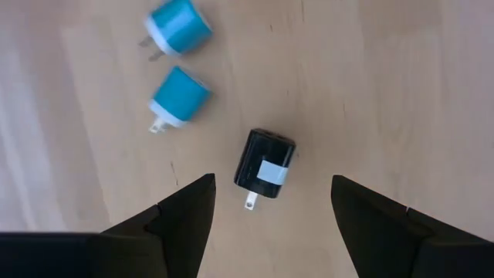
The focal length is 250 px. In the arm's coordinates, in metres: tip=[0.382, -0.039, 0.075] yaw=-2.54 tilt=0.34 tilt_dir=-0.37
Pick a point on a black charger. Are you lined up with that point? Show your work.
Black charger: pixel (264, 164)
Going straight down, the gripper lands at: (281, 165)
Gap right in the image ≈ -0.011 m
Gap up in the image ≈ 0.002 m
Image right, in the arm's axes = (cos(yaw), sin(yaw)) = (cos(-2.54), sin(-2.54)) = (-0.824, -0.566)
Image up, in the arm's axes = (-sin(yaw), cos(yaw)) = (0.566, -0.824)
Move = gap right × image right + gap up × image up = -0.011 × (-0.824, -0.566) + 0.002 × (0.566, -0.824) = (0.010, 0.005) m
New position = tip + move = (0.382, -0.039) + (0.010, 0.005) = (0.392, -0.034) m
Length of the move = √(0.010² + 0.005²) = 0.011 m
Lined up (within 0.02 m)? 0.011 < 0.02, so yes
